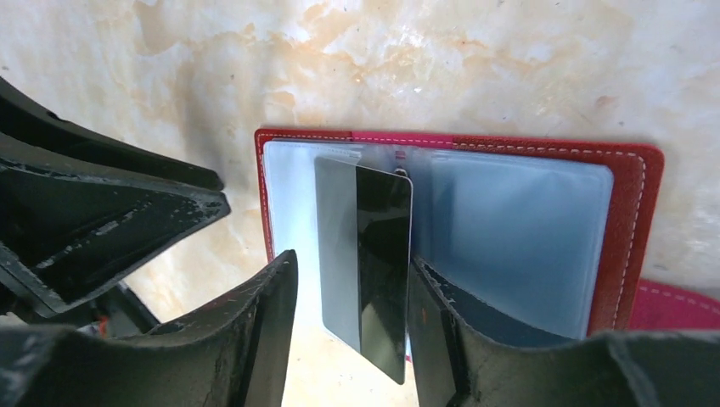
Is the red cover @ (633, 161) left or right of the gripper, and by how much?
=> 3.2 inches right
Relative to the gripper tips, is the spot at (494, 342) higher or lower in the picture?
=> lower
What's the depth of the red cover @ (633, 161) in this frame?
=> 4.0 inches
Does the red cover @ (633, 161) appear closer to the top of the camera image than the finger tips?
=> yes
